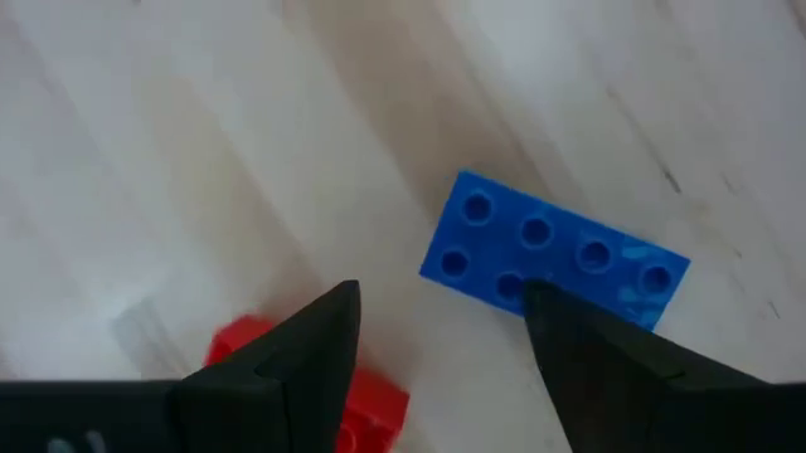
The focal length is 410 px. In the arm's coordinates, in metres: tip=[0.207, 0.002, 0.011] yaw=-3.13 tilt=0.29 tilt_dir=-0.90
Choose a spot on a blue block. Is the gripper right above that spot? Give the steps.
Blue block: pixel (510, 239)
Where the gripper would land: (449, 292)
Error right in the image ≈ 0.016 m
Error up in the image ≈ 0.015 m
Image right, in the arm's axes = (cos(yaw), sin(yaw)) = (cos(-3.13), sin(-3.13)) = (-1.000, -0.012)
Image up, in the arm's axes = (-sin(yaw), cos(yaw)) = (0.012, -1.000)
Move = error right × image right + error up × image up = 0.016 × (-1.000, -0.012) + 0.015 × (0.012, -1.000) = (-0.016, -0.015) m
New position = tip + move = (0.207, 0.002) + (-0.016, -0.015) = (0.191, -0.013) m
Distance to move = √((-0.016)² + (-0.015)²) = 0.022 m
Lined up (within 0.02 m)? 0.022 ≥ 0.02, so no
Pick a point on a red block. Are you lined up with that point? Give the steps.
Red block: pixel (373, 417)
Where the gripper would land: (449, 292)
Error right in the image ≈ -0.021 m
Error up in the image ≈ -0.039 m
Image right, in the arm's axes = (cos(yaw), sin(yaw)) = (cos(-3.13), sin(-3.13)) = (-1.000, -0.012)
Image up, in the arm's axes = (-sin(yaw), cos(yaw)) = (0.012, -1.000)
Move = error right × image right + error up × image up = -0.021 × (-1.000, -0.012) + (-0.039) × (0.012, -1.000) = (0.021, 0.039) m
New position = tip + move = (0.207, 0.002) + (0.021, 0.039) = (0.228, 0.041) m
Distance to move = √(0.021² + 0.039²) = 0.044 m
Lined up (within 0.02 m)? 0.044 ≥ 0.02, so no
